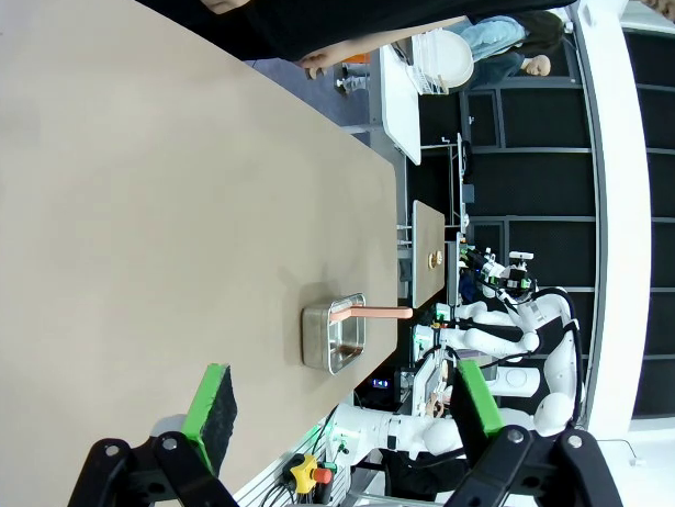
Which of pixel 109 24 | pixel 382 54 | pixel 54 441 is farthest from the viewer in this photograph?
pixel 382 54

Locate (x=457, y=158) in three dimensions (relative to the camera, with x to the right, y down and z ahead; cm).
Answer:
(143.7, -114.7, 456.3)

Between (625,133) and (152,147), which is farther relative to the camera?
(625,133)

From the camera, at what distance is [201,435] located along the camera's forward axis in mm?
101

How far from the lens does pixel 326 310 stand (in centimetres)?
63.2

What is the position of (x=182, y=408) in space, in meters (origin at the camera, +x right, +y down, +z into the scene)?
(-0.172, 0.172, 0.396)

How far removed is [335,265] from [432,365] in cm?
189.2

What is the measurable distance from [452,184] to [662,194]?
258.2cm

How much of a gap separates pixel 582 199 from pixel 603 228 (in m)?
0.453

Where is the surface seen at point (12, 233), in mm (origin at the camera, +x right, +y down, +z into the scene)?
(-244, -17, 228)

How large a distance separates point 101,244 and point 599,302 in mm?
4650

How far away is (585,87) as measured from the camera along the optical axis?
378.1 centimetres

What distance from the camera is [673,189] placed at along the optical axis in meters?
3.335

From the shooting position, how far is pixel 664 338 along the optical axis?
11.053ft

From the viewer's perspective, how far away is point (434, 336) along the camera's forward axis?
87.25 inches

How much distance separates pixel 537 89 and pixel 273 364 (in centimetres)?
490.1

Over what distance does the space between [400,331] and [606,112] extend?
365.7 centimetres

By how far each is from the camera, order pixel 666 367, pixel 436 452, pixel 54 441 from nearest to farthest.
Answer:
pixel 54 441 → pixel 436 452 → pixel 666 367

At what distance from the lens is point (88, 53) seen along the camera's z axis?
0.277 meters

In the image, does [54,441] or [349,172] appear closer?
[54,441]

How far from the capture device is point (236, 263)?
49.8 cm

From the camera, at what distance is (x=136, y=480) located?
0.086m
